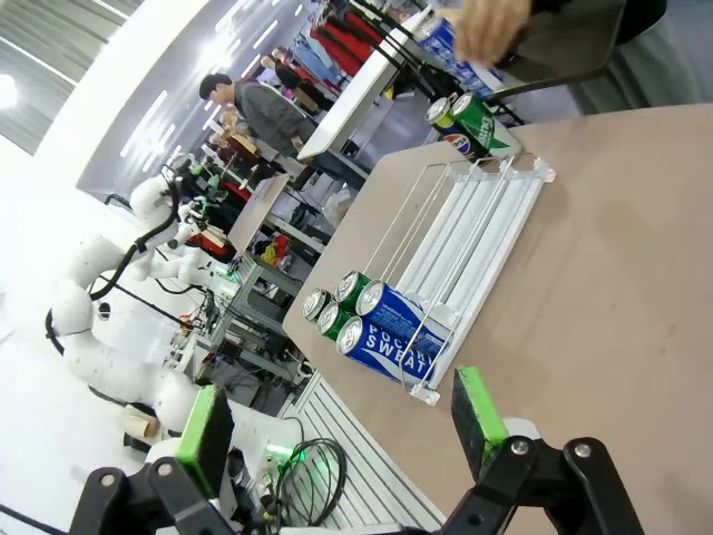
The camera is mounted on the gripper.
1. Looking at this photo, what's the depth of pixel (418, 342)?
About 0.513 metres from the camera.
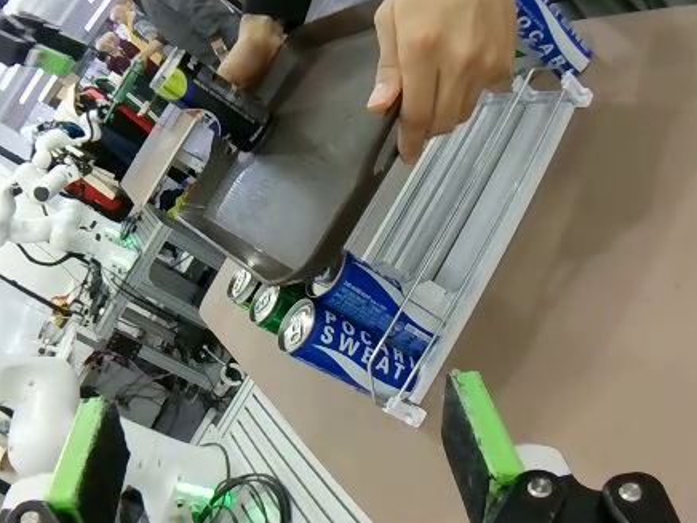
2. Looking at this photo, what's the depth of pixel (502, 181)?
About 0.593 metres from the camera.
